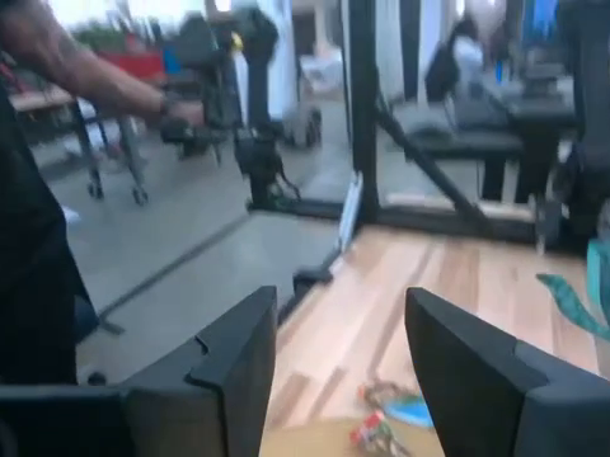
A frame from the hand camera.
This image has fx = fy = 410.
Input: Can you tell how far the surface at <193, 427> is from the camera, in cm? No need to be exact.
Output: approximately 5 cm
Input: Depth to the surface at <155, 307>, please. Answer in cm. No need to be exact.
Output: approximately 210 cm
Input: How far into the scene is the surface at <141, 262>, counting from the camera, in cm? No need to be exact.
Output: approximately 255 cm
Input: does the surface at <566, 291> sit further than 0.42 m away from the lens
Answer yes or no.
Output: no
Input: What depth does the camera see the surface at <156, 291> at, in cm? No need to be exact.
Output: approximately 224 cm
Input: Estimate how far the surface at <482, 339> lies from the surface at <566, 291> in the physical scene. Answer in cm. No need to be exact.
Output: approximately 20 cm
